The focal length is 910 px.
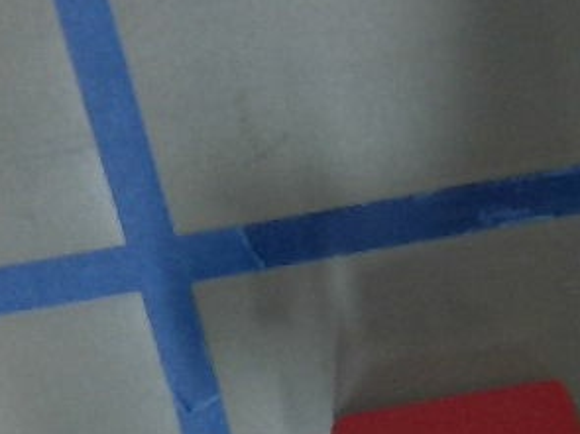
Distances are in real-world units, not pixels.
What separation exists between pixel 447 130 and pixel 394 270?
29 millimetres

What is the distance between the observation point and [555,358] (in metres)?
0.176

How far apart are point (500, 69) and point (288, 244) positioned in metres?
0.052

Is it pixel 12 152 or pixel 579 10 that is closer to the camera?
pixel 579 10

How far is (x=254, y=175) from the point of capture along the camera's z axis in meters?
0.173

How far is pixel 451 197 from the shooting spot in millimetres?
170

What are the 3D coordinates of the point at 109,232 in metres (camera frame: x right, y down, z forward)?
(-0.034, 0.003, 0.180)

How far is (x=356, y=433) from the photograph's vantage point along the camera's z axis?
173 mm

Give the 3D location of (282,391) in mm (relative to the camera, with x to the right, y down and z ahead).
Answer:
(-1, 35, 185)

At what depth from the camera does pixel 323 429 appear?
7.33 inches

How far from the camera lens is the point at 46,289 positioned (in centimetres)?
18.5

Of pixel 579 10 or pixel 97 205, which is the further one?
pixel 97 205

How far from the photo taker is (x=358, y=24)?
0.163m

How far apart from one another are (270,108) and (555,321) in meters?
0.069

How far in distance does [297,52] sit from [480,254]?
51mm

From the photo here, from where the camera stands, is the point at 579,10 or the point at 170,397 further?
the point at 170,397

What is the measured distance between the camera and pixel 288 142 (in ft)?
0.560

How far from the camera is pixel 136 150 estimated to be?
0.574 ft

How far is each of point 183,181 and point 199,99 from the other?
0.016 m

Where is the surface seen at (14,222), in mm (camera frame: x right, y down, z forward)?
(-51, 1, 182)

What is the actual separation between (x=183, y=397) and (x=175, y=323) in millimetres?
16
